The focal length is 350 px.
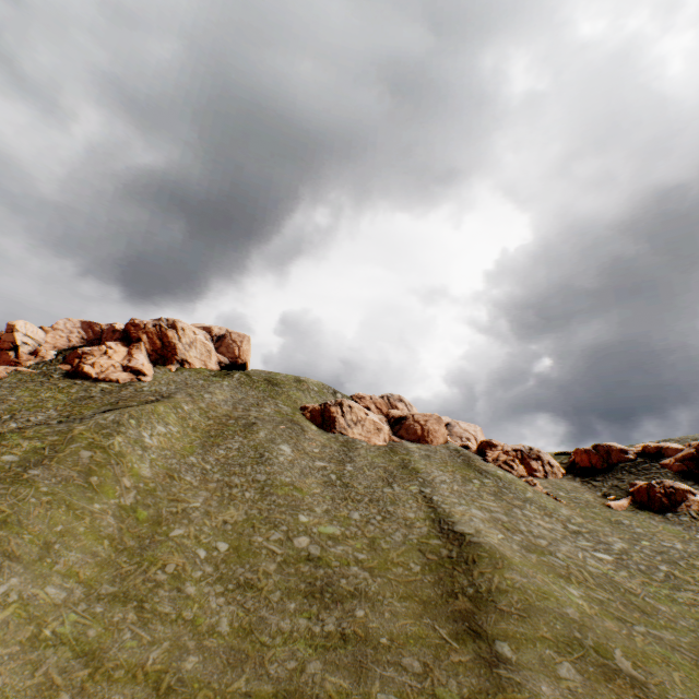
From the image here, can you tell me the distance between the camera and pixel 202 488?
31.8m

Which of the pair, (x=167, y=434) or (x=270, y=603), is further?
(x=167, y=434)

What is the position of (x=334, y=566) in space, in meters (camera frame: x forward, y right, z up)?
(23.84, -1.01, -14.79)

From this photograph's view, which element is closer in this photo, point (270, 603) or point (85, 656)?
point (85, 656)

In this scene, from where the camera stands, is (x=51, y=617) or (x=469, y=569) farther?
(x=469, y=569)

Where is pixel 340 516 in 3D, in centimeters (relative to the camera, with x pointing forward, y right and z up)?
(3078, -82, -1467)

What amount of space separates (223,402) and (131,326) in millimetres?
28337

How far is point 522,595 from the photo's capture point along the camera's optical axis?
20.7 m

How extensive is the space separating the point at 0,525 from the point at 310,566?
18.0m

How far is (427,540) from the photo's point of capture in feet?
90.3

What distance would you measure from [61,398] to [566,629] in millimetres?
62250

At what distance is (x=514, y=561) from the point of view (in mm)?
24188

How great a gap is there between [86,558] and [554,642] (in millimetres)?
25937

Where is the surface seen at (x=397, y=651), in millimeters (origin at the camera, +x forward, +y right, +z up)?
(17172, 2334, -14838)

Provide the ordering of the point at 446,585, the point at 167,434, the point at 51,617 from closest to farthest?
the point at 51,617 → the point at 446,585 → the point at 167,434

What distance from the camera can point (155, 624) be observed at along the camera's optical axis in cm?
1770

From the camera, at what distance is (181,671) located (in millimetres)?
15508

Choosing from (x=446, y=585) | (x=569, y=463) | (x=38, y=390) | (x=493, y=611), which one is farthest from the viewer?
(x=569, y=463)

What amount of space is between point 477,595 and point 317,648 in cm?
1004

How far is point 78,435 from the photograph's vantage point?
1205 inches

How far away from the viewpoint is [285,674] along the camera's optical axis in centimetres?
1589

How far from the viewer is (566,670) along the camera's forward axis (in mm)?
16375

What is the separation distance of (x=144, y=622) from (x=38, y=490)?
12.5m
